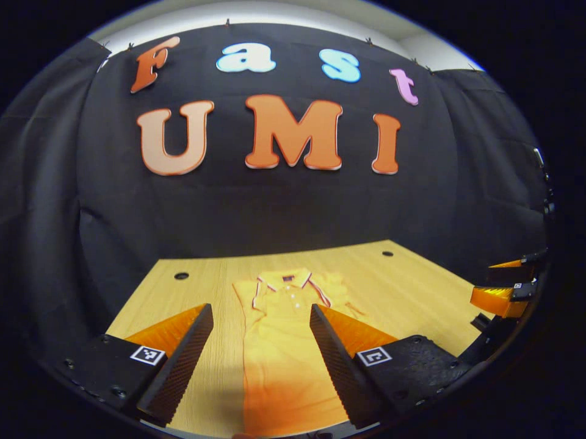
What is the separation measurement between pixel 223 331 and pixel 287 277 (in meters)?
0.263

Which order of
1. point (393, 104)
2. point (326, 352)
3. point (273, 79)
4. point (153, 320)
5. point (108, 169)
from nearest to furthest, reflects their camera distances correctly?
point (326, 352), point (153, 320), point (108, 169), point (273, 79), point (393, 104)

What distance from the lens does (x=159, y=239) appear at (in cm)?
63.7

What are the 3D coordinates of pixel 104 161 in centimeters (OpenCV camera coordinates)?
(-73.1, -27.6, 47.0)

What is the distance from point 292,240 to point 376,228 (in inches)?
16.46

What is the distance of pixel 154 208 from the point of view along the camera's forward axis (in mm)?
608

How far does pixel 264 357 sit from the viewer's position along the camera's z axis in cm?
26.4

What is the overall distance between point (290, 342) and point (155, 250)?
2.153ft

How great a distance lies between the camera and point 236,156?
650mm

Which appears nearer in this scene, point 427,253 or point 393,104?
point 393,104

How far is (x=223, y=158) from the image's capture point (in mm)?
638

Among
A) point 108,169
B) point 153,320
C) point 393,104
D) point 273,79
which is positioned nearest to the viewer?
point 153,320

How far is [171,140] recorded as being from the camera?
568 millimetres

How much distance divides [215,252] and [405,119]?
1.198m

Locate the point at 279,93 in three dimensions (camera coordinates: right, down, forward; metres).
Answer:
(-0.027, -0.571, 0.630)

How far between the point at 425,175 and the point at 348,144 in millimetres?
562

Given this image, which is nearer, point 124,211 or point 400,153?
point 124,211

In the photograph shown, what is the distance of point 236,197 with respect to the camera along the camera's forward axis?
690mm

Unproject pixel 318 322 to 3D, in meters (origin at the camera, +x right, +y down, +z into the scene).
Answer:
(0.022, 0.087, 0.127)

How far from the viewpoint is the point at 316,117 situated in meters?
0.677

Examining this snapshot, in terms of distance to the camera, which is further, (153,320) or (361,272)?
(361,272)

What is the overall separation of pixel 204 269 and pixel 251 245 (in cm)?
21.6

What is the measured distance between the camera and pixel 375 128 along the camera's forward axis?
74.2cm
